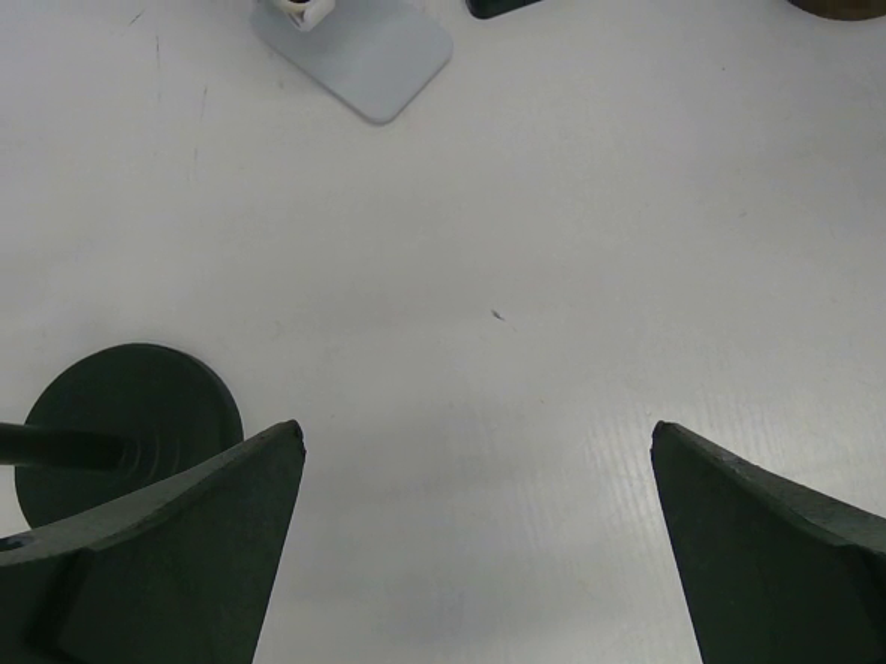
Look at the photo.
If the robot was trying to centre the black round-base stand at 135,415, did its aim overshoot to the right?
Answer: yes
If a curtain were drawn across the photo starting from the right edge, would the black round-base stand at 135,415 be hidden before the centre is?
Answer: no
